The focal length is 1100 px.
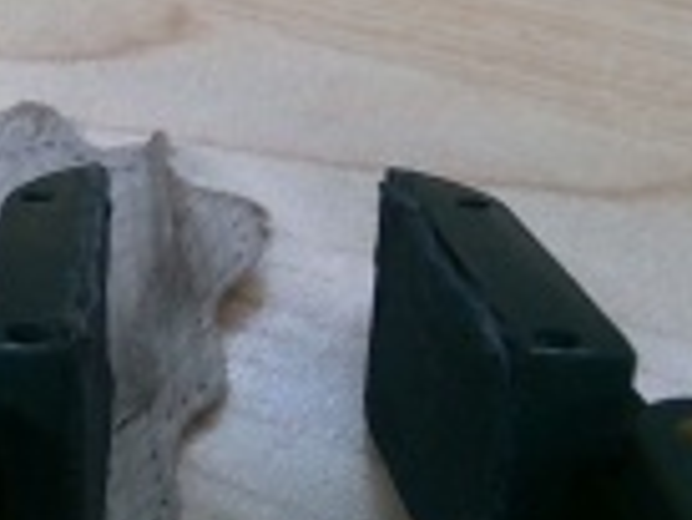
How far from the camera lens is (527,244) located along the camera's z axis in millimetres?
87

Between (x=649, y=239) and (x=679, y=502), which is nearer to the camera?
(x=679, y=502)

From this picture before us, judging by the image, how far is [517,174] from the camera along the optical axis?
0.409 ft

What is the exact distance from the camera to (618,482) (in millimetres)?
74

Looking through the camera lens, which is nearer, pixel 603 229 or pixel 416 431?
pixel 416 431

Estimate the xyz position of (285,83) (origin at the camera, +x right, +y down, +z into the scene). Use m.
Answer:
(-0.007, -0.021, 0.130)

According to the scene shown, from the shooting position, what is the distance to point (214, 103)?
0.128 meters

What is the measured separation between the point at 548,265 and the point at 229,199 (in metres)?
0.047

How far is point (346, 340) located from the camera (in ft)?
0.377

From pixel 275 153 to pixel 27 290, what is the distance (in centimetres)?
5.4

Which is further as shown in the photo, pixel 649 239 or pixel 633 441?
pixel 649 239

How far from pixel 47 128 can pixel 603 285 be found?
6.3cm

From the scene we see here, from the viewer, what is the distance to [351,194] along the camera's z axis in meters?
0.123

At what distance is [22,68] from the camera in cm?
13.0

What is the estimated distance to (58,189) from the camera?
9.0cm

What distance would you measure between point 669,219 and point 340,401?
4.0 centimetres

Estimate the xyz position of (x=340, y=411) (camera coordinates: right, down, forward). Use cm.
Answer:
(-0.1, 1.5, 11.2)

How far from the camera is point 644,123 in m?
0.128

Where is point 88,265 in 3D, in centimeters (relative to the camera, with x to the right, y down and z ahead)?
(-1.9, 0.0, 8.0)

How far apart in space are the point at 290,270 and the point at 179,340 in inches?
0.57

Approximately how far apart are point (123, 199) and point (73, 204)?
2.3 cm
